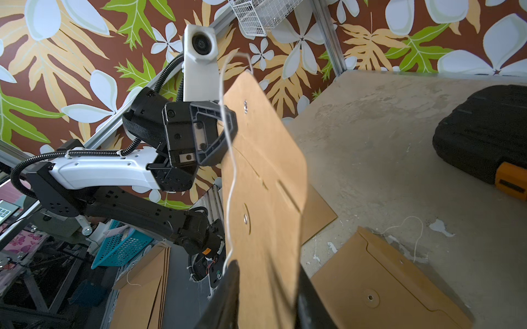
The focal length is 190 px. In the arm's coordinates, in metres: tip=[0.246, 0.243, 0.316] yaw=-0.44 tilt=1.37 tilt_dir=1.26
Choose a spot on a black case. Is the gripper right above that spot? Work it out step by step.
Black case: at (480, 137)
Where the gripper would land: below the image
Gap right in the image ≈ 0.257 m
Gap up in the image ≈ 0.213 m
Image right, in the arm's axes = (cos(yaw), sin(yaw)) = (cos(-0.44), sin(-0.44)) = (0.905, -0.426)
Image up, in the arm's axes = (-sin(yaw), cos(yaw)) = (0.426, 0.905)
Move = gap right × image right + gap up × image up = 0.257 × (0.905, -0.426) + 0.213 × (0.426, 0.905) = (0.323, 0.083) m
New position = tip + move = (0.246, 0.243) + (0.323, 0.083) = (0.569, 0.326) m
Length of the move = √(0.323² + 0.083²) = 0.333 m
Lined up (within 0.02 m)? 0.333 ≥ 0.02, so no
